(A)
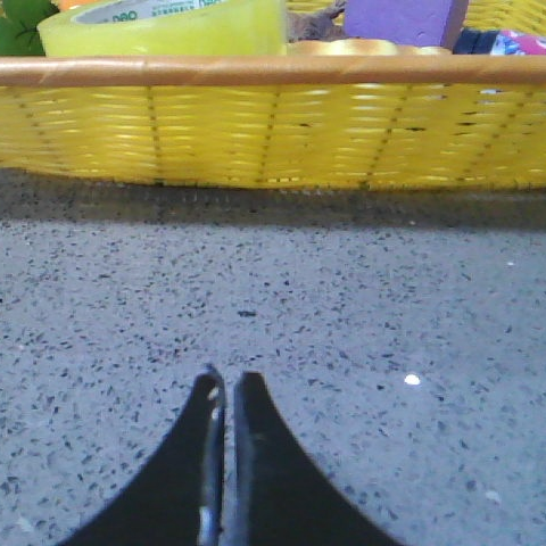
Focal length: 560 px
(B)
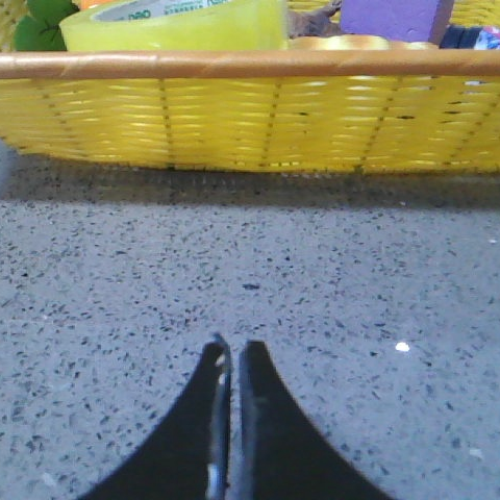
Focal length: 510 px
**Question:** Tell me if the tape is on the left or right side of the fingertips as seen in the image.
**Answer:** Left

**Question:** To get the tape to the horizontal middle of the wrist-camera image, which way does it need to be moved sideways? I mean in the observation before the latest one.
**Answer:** Right

